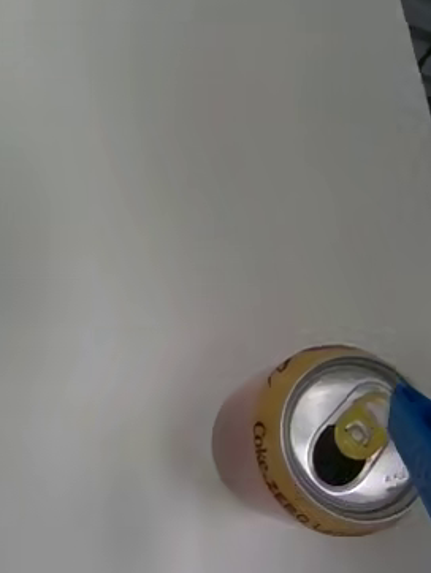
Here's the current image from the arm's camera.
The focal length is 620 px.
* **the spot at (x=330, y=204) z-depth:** 38 cm
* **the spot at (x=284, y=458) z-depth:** 22 cm
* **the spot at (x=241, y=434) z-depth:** 25 cm
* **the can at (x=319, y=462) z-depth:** 22 cm
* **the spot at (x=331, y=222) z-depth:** 38 cm
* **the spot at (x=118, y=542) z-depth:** 32 cm
